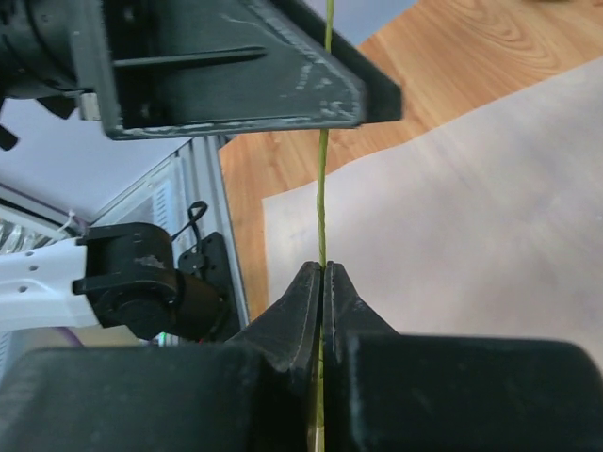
Query: How much extra distance from the camera does the point at x=173, y=316 have compared with the point at x=522, y=225 (centimeters)? A rough figure will do.
Result: 7
Query: Looking at this photo, what's the depth of the point at x=45, y=305 (centimeters)? A rough figure will do.
Result: 32
Query: For the point at x=486, y=150 and the point at x=112, y=84, which is farther from the camera?
Result: point at x=486, y=150
Query: At what distance from the camera does the point at x=397, y=71 appear (centimeters)? A rough figure will do.
Result: 46
Query: Please report the distance between the lens and the point at x=227, y=179. Give it in centimeters. A rough figure will do.
Result: 55
